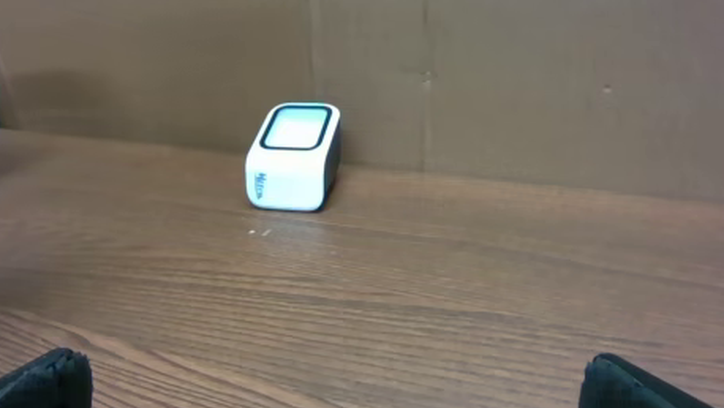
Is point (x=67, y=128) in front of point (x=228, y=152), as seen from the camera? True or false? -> false
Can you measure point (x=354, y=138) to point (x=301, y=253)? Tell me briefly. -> roughly 23.4 cm
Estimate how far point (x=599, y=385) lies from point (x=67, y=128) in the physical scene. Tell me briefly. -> approx 96.6 cm
